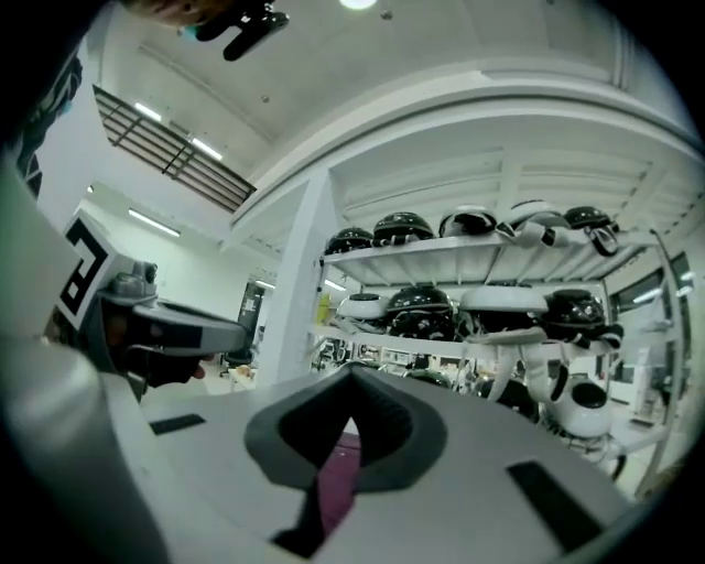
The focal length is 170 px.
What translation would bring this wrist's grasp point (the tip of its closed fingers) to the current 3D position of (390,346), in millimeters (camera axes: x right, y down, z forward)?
(159, 196, 525)

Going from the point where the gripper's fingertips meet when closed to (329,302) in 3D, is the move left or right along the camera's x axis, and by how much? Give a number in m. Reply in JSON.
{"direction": "left", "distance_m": 0.124}

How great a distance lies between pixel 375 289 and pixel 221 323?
1.34 meters

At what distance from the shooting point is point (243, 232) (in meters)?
2.39

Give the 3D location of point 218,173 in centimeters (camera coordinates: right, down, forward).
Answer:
(-277.4, -230.0, 251.1)

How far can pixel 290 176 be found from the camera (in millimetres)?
1603

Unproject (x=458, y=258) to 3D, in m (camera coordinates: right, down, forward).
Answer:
(0.533, -0.129, 0.746)

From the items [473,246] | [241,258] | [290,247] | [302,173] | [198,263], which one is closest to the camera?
[473,246]

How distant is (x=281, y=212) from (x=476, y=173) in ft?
6.89

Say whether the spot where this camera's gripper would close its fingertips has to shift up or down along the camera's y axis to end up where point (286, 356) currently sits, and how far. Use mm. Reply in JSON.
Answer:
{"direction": "down", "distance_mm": 344}

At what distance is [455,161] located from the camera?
3.708ft

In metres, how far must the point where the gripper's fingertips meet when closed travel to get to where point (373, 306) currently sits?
0.72

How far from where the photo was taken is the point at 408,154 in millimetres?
968

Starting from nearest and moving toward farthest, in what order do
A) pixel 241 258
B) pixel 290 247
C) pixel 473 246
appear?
pixel 473 246
pixel 290 247
pixel 241 258

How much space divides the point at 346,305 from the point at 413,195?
58.54 inches

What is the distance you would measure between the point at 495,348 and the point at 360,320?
0.56 metres

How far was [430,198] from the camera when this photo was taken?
1603 millimetres

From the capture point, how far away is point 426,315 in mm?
608

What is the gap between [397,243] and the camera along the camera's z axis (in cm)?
74.1

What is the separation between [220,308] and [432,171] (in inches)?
188.01

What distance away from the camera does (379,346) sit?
65.5 cm

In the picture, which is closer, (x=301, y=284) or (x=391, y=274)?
(x=301, y=284)

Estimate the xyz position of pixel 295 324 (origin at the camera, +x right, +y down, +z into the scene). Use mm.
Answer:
(-320, 228, 899)

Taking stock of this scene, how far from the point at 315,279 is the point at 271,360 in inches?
21.33

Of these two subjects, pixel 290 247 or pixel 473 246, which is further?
pixel 290 247

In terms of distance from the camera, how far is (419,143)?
86.7 centimetres

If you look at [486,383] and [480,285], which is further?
[480,285]
